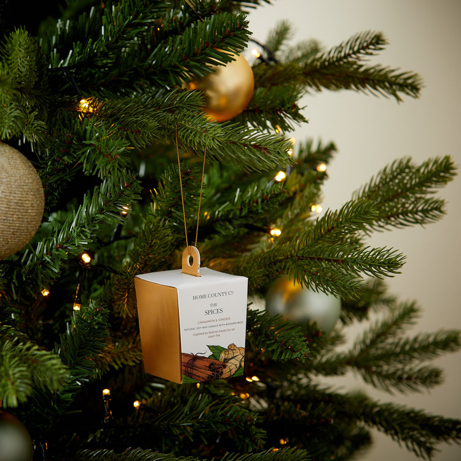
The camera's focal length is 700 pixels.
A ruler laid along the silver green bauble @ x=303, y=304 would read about seven centimetres.
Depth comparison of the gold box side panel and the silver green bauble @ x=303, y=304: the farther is the silver green bauble.
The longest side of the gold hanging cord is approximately eight centimetres.
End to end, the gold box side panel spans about seven centimetres.
